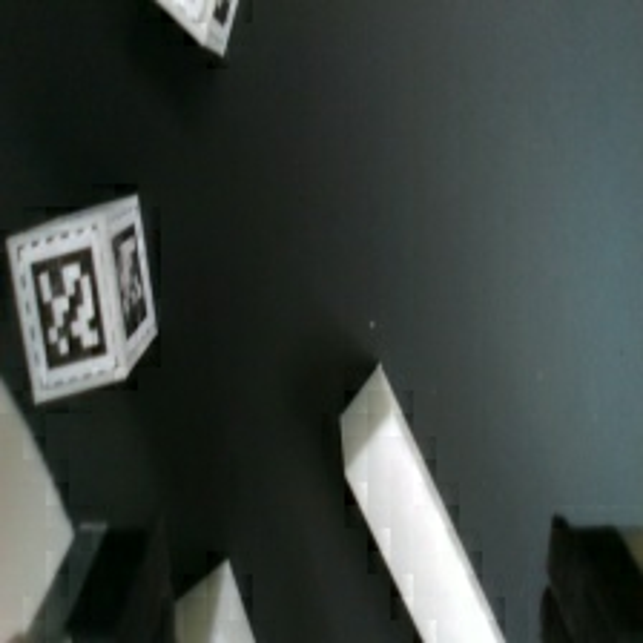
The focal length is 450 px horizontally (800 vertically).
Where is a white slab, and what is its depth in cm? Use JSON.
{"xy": [388, 477], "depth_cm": 15.3}
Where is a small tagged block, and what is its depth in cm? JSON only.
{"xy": [81, 279], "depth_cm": 14.3}
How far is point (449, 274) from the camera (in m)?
0.176
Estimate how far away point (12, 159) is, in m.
0.166
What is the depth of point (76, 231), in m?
0.141
